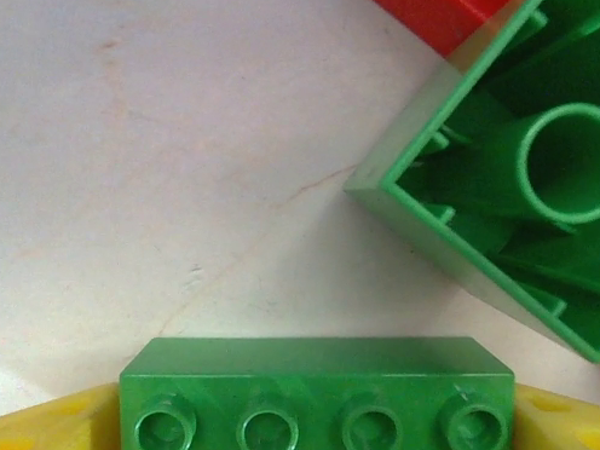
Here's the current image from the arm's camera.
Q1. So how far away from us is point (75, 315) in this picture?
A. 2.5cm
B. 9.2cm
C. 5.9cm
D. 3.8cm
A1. B.

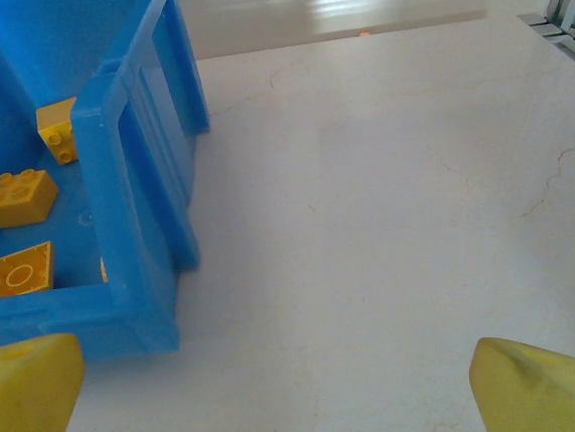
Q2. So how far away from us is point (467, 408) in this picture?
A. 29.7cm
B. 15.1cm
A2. B.

